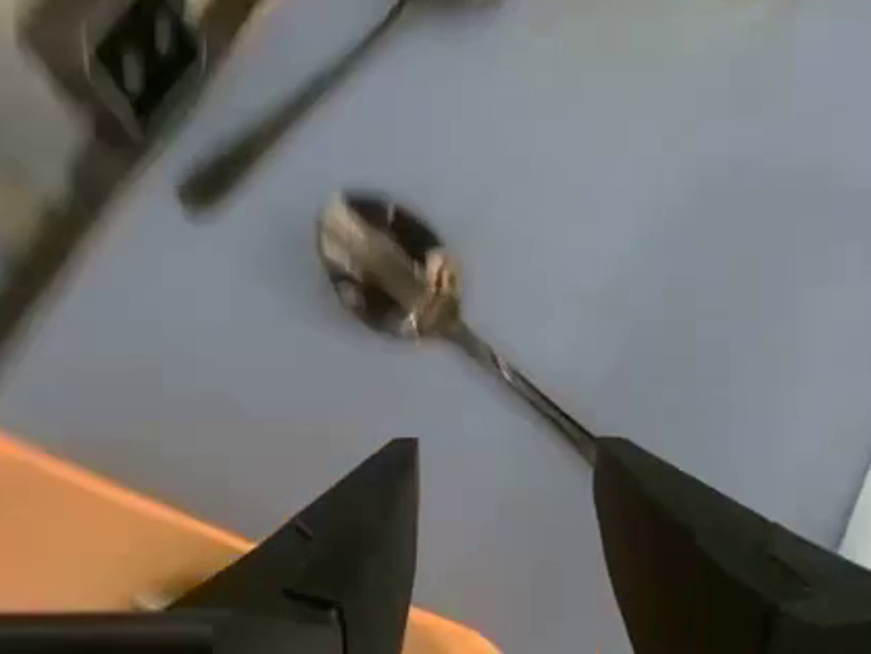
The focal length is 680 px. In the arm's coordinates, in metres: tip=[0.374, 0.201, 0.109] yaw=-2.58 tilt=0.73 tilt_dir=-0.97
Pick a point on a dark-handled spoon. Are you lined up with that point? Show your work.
Dark-handled spoon: pixel (403, 269)
Spot straight below the gripper: (505, 546)
Error right in the picture ≈ -0.033 m
Error up in the picture ≈ 0.090 m
Picture right, in the arm's axes = (cos(yaw), sin(yaw)) = (cos(-2.58), sin(-2.58)) = (-0.846, -0.533)
Picture up, in the arm's axes = (-sin(yaw), cos(yaw)) = (0.533, -0.846)
Move = error right × picture right + error up × picture up = -0.033 × (-0.846, -0.533) + 0.090 × (0.533, -0.846) = (0.076, -0.059) m
Target = tip + move = (0.374, 0.201) + (0.076, -0.059) = (0.450, 0.142) m
Length of the move = √(0.076² + (-0.059)²) = 0.096 m
Lined up (within 0.02 m)? 0.096 ≥ 0.02, so no
